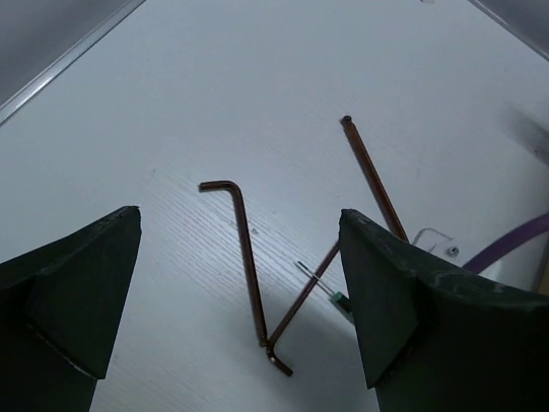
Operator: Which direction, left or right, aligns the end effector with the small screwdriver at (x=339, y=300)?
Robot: Easy: right.
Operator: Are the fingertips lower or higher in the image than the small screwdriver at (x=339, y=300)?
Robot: In the image, the fingertips appear higher than the small screwdriver at (x=339, y=300).
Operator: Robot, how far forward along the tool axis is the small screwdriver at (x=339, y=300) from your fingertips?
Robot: Around 6.7cm to go.
